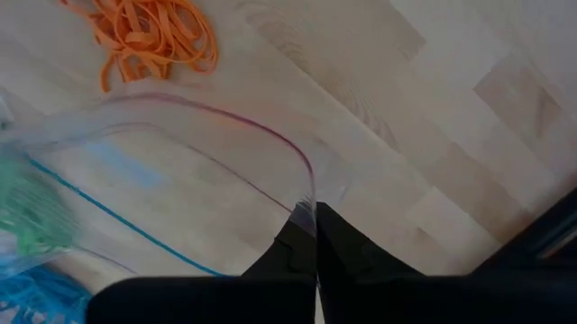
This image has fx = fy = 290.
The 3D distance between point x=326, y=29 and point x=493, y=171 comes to 21.9 centimeters.
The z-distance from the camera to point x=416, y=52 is 25.2 centimeters.
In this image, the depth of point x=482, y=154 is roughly 28.7 centimeters.
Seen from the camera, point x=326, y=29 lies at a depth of 24.3 centimeters.
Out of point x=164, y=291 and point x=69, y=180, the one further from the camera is point x=69, y=180.
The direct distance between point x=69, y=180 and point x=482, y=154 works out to 40.5 centimeters.
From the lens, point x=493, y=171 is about 29.4 centimeters away.
